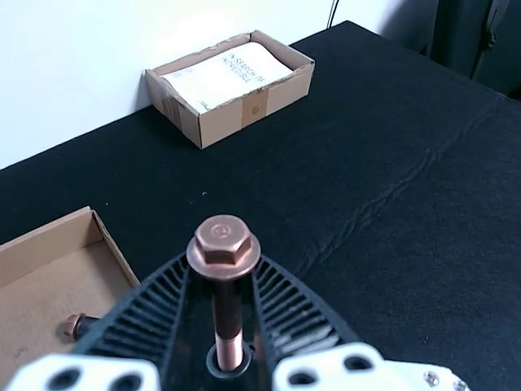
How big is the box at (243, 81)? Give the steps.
Real size ≈ 23.1 cm
Edges: (163, 113), (308, 57)
Size in pixels = √((308 − 163)² + (113 − 57)²) = 155 px
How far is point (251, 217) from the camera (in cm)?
41.9
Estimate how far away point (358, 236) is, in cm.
40.4
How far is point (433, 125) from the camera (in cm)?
52.6
